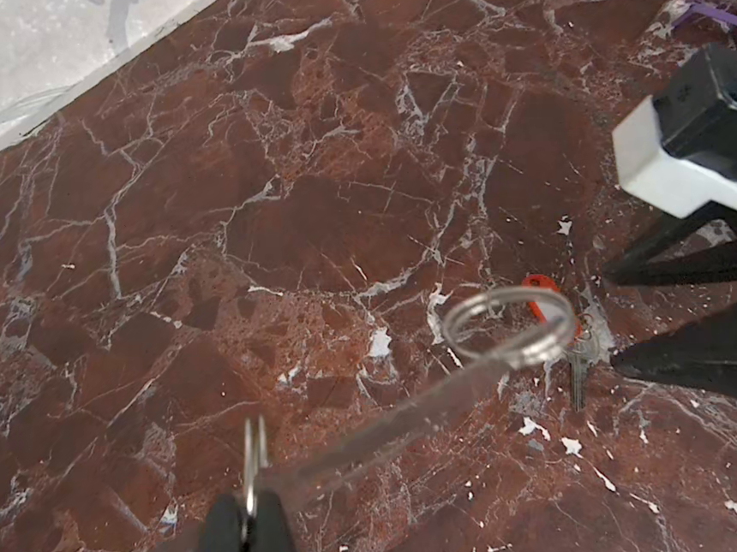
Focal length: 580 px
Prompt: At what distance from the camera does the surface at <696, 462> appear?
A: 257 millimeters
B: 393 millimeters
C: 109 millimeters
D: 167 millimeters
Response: B

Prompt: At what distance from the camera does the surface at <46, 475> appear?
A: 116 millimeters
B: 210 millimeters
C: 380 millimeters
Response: C

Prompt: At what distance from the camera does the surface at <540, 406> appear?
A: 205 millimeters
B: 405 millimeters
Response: B

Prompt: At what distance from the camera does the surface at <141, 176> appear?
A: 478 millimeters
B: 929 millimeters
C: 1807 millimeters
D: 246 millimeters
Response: A

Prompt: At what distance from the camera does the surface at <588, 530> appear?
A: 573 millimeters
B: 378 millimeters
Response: B

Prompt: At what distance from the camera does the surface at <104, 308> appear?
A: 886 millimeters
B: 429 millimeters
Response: B

